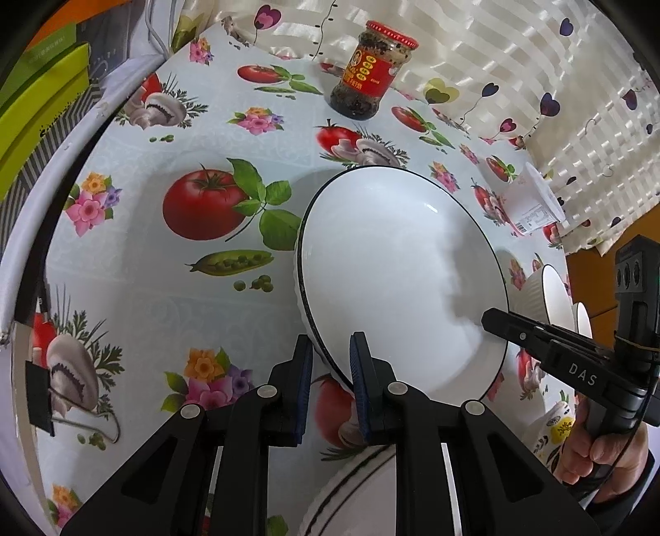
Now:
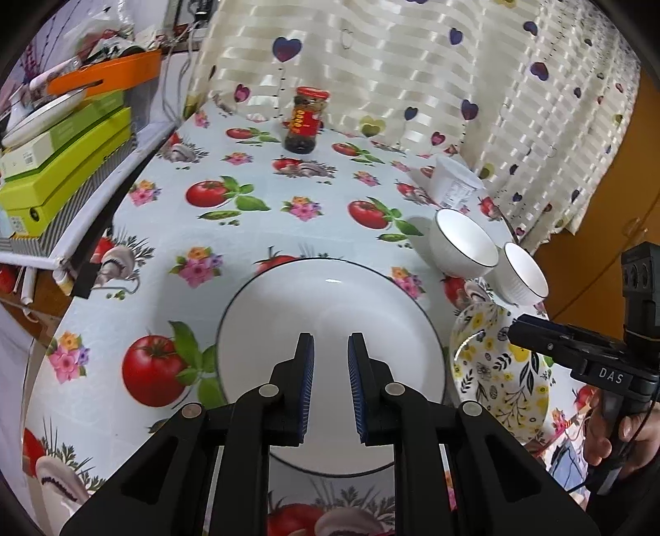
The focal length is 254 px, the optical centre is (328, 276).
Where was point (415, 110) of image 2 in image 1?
[495, 88]
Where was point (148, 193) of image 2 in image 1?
[98, 203]
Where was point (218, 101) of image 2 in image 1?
[229, 26]
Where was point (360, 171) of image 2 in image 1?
[435, 163]
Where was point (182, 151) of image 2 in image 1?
[163, 105]
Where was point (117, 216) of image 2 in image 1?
[50, 265]
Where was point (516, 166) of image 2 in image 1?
[575, 178]
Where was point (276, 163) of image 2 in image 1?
[323, 135]
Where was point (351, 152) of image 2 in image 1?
[417, 125]
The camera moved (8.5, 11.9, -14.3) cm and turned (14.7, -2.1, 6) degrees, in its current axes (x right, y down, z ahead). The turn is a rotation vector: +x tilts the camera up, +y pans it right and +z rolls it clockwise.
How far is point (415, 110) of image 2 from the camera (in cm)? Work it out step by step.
Same point in image 1: (495, 88)
Lens distortion: too large to triangulate
Estimated depth ≈ 53.9 cm
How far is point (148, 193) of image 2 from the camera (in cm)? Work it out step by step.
Same point in image 1: (98, 203)
Lens distortion: too large to triangulate
Estimated depth ≈ 29.1 cm
